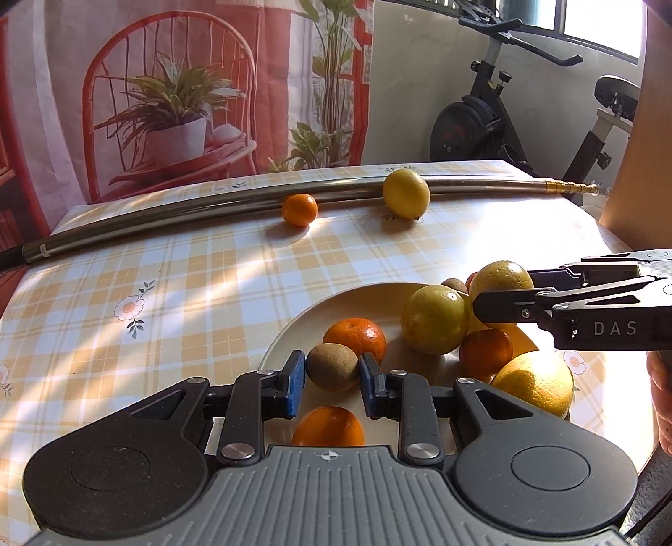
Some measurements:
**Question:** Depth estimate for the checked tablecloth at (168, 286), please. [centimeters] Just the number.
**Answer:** 26.1

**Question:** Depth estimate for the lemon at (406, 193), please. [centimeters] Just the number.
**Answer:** 33.5

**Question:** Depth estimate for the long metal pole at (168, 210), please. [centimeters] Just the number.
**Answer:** 32.0

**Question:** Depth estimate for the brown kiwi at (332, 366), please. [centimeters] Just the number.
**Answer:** 14.3

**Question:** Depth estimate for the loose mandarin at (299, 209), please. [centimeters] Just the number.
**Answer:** 32.3

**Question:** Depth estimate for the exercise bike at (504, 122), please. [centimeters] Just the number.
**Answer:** 95.4

